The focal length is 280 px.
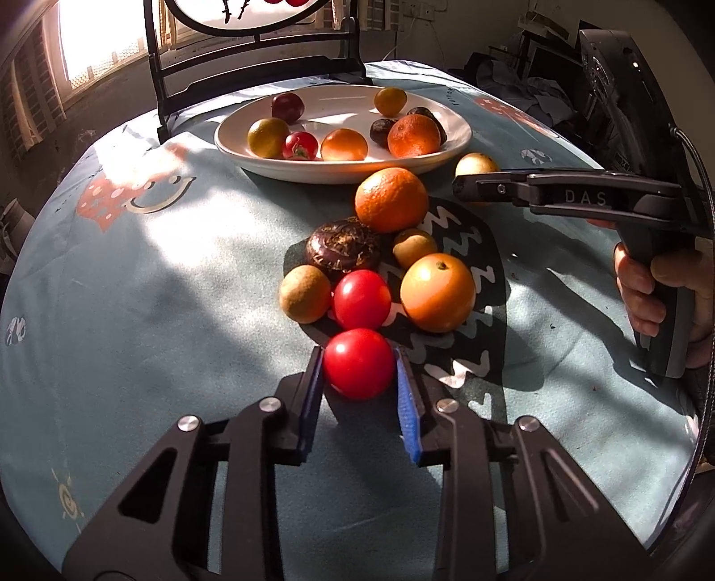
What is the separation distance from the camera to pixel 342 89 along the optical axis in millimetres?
310

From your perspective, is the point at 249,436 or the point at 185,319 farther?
the point at 185,319

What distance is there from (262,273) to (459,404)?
126mm

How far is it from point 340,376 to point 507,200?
0.440ft

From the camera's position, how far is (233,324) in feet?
0.443

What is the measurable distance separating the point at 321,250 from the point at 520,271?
0.133m

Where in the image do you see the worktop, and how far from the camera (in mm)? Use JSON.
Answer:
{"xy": [134, 313], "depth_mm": 130}

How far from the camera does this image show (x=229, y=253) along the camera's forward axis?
161 millimetres

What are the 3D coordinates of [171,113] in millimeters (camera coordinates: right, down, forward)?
(-304, -278, 307)

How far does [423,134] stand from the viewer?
18.6cm

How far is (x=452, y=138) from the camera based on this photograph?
0.793 ft

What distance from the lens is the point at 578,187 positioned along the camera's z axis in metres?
0.084

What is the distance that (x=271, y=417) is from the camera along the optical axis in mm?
72

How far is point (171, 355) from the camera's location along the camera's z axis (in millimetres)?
120

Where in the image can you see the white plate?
(233, 148)

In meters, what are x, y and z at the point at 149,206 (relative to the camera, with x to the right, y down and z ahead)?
(-0.188, -0.070, 0.189)

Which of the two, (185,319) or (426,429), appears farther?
(185,319)

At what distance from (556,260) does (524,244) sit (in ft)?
0.100

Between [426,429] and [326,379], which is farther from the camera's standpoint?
[326,379]
